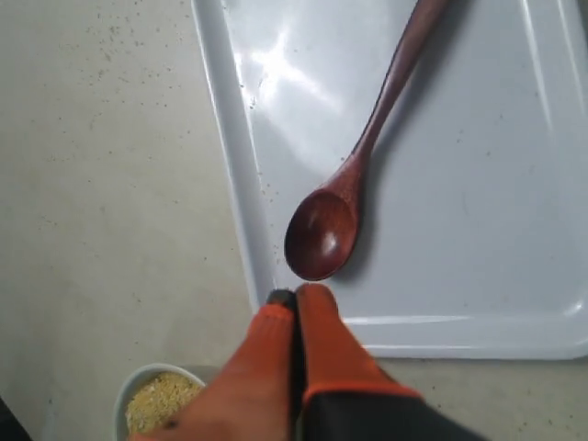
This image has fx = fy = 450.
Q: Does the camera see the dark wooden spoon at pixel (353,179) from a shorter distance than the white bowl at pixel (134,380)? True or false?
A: True.
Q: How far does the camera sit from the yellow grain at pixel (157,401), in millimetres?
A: About 284mm.
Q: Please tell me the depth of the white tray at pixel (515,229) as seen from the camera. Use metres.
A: About 0.203m.
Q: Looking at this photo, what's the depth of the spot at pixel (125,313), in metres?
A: About 0.383m.
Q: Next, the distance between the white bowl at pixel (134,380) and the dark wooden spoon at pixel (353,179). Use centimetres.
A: About 19.1cm.
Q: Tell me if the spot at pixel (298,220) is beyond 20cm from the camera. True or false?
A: True.
